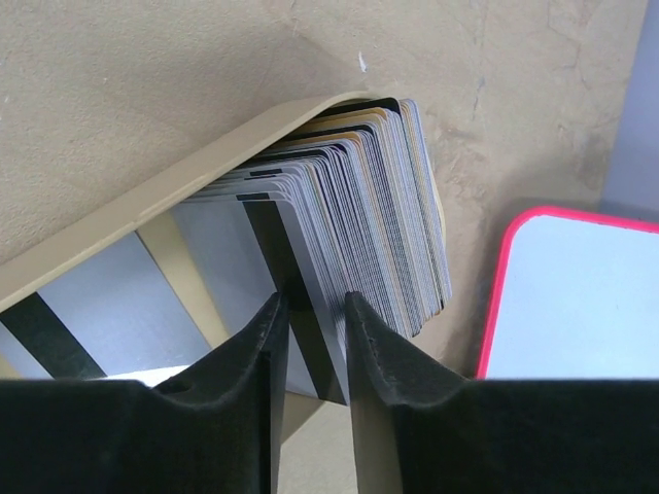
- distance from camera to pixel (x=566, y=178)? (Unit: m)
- 0.34 m
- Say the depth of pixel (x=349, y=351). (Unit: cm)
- 12 cm
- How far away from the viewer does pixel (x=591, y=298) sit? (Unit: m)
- 0.28 m
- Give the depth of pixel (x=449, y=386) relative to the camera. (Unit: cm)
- 7 cm
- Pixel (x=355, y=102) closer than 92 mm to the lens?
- no
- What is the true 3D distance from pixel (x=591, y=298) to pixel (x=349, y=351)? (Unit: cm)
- 22 cm
